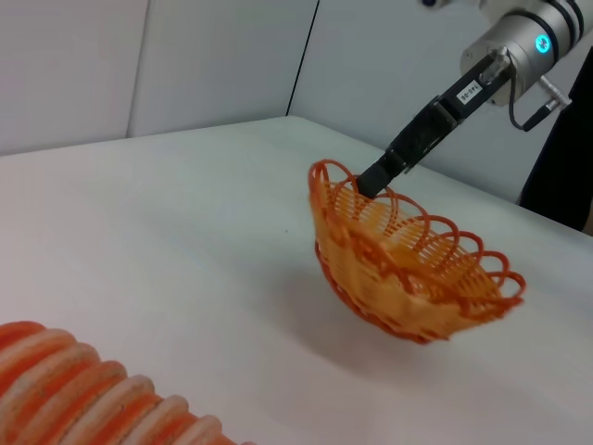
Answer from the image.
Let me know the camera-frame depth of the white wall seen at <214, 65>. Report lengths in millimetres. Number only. 654
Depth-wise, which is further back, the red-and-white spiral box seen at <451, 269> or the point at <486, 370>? not in this picture
